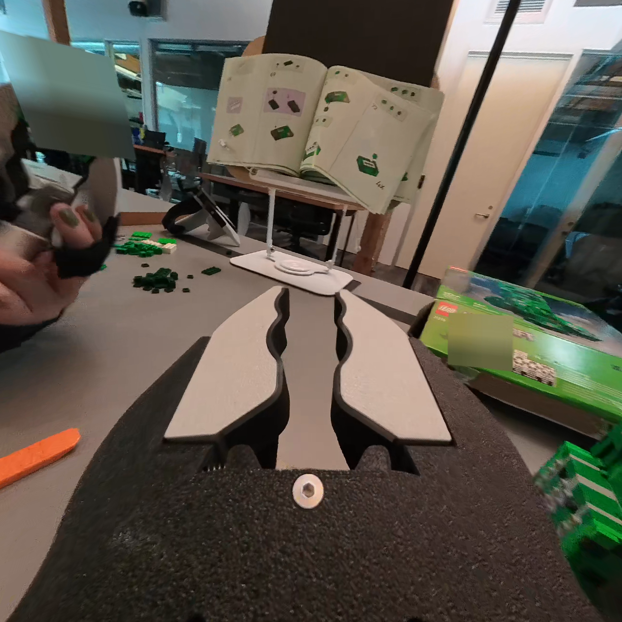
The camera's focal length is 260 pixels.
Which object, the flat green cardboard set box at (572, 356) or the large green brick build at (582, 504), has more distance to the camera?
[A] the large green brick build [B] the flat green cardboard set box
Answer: [B] the flat green cardboard set box
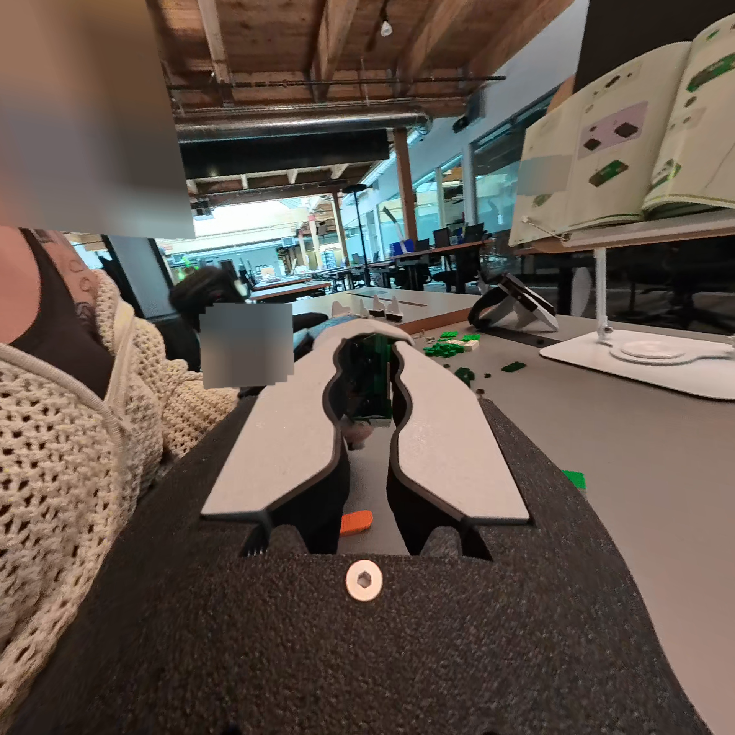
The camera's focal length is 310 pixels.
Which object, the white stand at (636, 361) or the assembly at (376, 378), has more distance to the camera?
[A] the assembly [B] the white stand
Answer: [B] the white stand
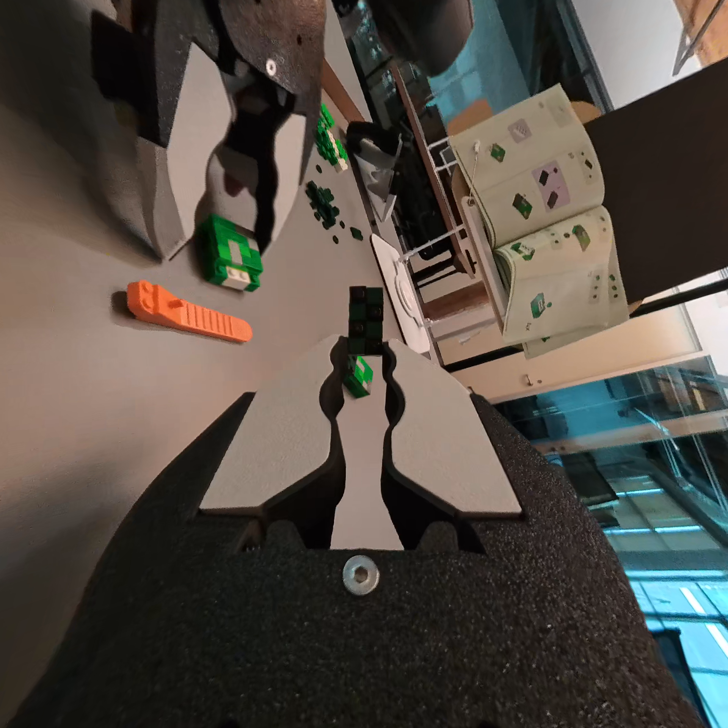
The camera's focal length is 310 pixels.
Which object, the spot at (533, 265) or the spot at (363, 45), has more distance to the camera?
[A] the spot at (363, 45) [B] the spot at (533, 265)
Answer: [A] the spot at (363, 45)
